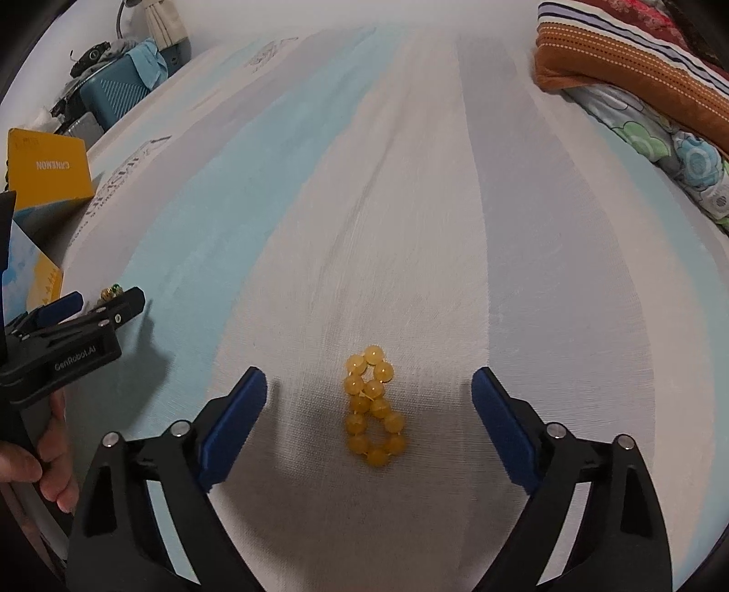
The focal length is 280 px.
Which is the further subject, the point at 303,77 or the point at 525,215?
the point at 303,77

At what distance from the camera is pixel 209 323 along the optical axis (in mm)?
154

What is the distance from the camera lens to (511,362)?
0.451 ft

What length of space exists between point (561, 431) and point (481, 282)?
0.11 meters

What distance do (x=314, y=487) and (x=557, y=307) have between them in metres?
0.17

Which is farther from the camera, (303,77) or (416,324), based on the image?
(303,77)

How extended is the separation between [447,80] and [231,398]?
0.54 metres

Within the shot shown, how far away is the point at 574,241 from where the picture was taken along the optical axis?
18.2cm

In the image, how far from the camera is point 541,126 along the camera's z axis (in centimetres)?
29.9

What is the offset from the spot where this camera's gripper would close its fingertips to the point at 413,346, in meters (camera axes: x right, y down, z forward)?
(0.021, -0.011, 0.016)

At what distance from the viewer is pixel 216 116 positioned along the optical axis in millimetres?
341

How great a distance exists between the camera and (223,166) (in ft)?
0.81

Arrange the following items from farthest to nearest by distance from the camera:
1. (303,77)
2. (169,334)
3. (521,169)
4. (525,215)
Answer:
1. (303,77)
2. (521,169)
3. (525,215)
4. (169,334)

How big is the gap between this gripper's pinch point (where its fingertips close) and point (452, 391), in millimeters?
41

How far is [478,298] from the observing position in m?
0.16

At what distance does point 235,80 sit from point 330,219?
0.60 metres

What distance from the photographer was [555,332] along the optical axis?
145 mm

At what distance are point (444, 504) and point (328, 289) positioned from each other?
13.4cm

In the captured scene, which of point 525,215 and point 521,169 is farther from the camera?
point 521,169

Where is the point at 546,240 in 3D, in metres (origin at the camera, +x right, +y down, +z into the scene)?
(0.132, -0.043, 0.181)

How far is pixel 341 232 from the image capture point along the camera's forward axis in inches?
7.35

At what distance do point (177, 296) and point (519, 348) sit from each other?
224mm

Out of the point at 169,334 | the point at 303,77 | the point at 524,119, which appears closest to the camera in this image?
the point at 169,334

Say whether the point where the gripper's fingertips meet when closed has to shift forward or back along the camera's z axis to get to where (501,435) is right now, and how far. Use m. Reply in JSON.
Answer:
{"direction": "back", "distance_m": 0.049}

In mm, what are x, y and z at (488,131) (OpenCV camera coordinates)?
(140, -198, 273)

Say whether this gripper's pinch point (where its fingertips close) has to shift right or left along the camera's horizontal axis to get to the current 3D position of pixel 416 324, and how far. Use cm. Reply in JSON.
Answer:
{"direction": "right", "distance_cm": 2.3}

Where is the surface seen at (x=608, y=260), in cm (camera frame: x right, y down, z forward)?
(19.8, -3.1, 17.2)
